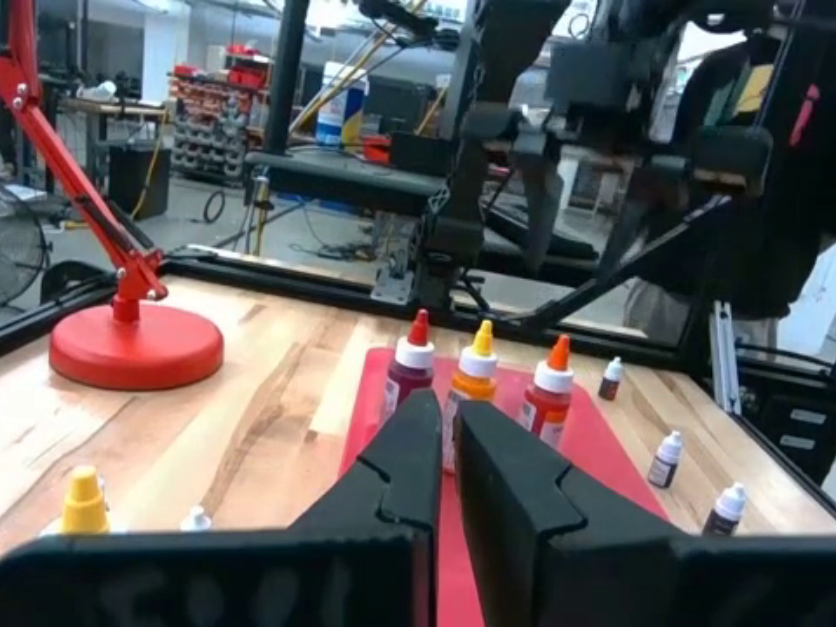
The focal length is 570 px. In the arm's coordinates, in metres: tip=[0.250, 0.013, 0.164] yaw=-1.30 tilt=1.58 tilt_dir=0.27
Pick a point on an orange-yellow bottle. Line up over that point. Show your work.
Orange-yellow bottle: at (472, 380)
Spot straight below the gripper: below the image
Gap right in the image ≈ 0.065 m
Gap up in the image ≈ 0.286 m
Image right, in the arm's axes = (cos(yaw), sin(yaw)) = (cos(-1.30), sin(-1.30)) = (0.267, -0.964)
Image up, in the arm's axes = (-sin(yaw), cos(yaw)) = (0.964, 0.267)
Move = gap right × image right + gap up × image up = 0.065 × (0.267, -0.964) + 0.286 × (0.964, 0.267) = (0.293, 0.014) m
New position = tip + move = (0.250, 0.013) + (0.293, 0.014) = (0.543, 0.027) m
Length of the move = √(0.293² + 0.014²) = 0.293 m
Lined up already (within 0.02 m)? 0.293 ≥ 0.02, so no
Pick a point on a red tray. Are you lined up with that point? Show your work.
Red tray: at (589, 444)
Spot straight below the gripper: below the image
Gap right in the image ≈ 0.181 m
Gap up in the image ≈ 0.313 m
Image right, in the arm's axes = (cos(yaw), sin(yaw)) = (cos(-1.30), sin(-1.30)) = (0.267, -0.964)
Image up, in the arm's axes = (-sin(yaw), cos(yaw)) = (0.964, 0.267)
Move = gap right × image right + gap up × image up = 0.181 × (0.267, -0.964) + 0.313 × (0.964, 0.267) = (0.350, -0.091) m
New position = tip + move = (0.250, 0.013) + (0.350, -0.091) = (0.600, -0.078) m
Length of the move = √(0.350² + (-0.091)²) = 0.362 m
Lined up (within 0.02 m)? 0.362 ≥ 0.02, so no
